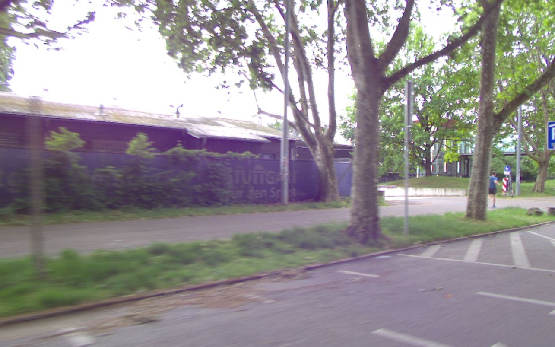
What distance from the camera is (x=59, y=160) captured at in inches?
523

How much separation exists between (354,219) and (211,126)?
47.8ft

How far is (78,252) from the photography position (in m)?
7.49

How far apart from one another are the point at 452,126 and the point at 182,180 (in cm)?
3147

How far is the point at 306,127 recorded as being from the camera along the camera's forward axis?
20885 millimetres

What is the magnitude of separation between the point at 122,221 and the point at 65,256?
5.03m

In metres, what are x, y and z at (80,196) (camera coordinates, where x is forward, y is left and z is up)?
(14.08, 6.55, -0.74)

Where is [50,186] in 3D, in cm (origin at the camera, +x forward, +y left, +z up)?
(1305, 699, -38)

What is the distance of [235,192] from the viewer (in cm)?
1816

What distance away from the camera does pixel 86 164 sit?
14.2m

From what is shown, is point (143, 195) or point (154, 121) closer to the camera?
point (143, 195)

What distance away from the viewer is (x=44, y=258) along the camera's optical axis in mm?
7213

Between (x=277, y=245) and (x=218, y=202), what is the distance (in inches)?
303

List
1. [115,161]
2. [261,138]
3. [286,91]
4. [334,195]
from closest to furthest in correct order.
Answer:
[115,161] < [286,91] < [334,195] < [261,138]

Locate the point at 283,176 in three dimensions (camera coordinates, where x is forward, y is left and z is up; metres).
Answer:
(18.47, -0.24, -0.10)

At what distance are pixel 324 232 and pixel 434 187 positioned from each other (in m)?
27.0

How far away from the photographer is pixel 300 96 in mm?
22447

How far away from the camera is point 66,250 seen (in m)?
7.45

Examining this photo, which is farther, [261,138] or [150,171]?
[261,138]

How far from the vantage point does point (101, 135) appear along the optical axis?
19.4m

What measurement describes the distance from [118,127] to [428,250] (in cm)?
1504

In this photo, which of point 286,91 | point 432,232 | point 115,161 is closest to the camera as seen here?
point 432,232
